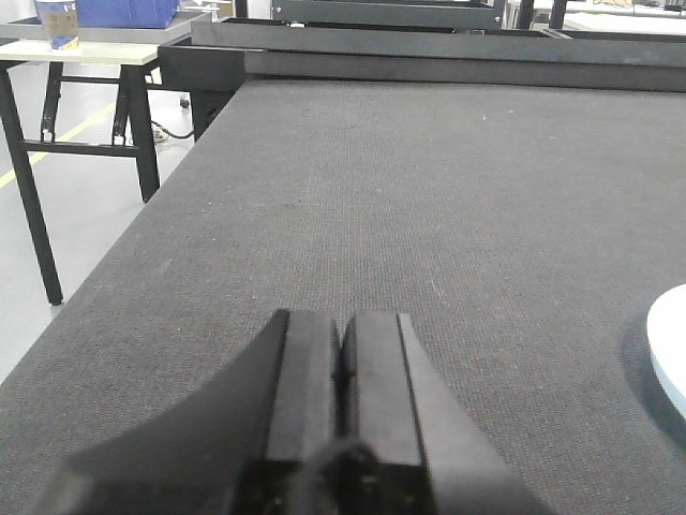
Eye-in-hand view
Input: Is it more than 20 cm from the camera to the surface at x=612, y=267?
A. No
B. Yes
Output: B. Yes
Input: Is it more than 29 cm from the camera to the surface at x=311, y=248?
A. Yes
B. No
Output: A. Yes
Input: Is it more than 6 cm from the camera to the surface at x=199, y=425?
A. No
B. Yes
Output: B. Yes
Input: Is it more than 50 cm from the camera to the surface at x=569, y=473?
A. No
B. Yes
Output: A. No
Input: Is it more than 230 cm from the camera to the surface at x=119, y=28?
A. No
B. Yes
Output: A. No
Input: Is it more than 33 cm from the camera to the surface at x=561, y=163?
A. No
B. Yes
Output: B. Yes
